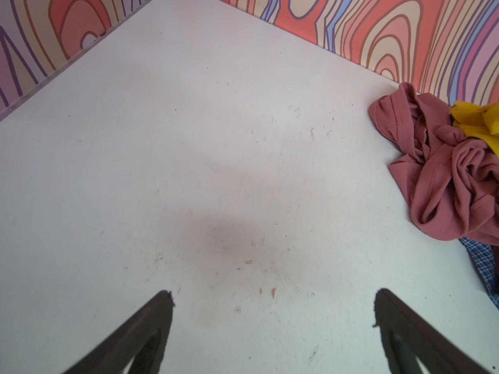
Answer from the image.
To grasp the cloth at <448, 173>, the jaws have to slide right.
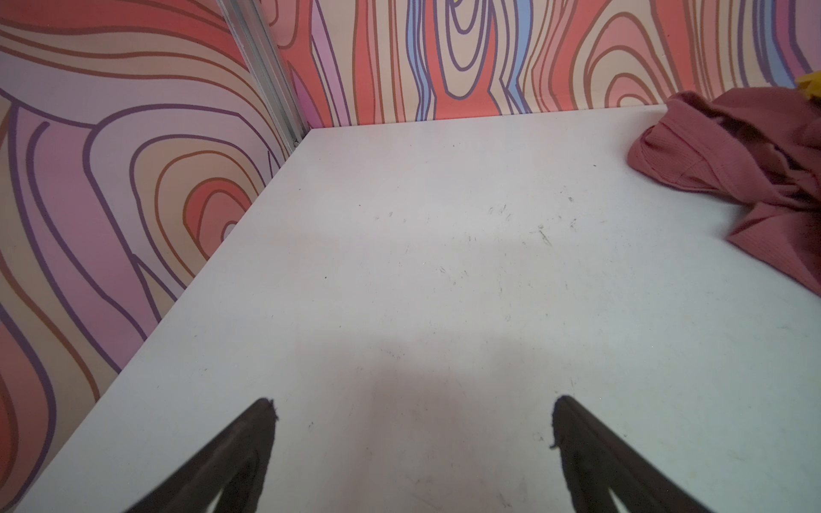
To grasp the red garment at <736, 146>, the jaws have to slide right.
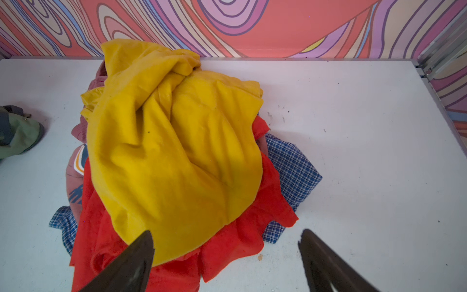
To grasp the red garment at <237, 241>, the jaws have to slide right.
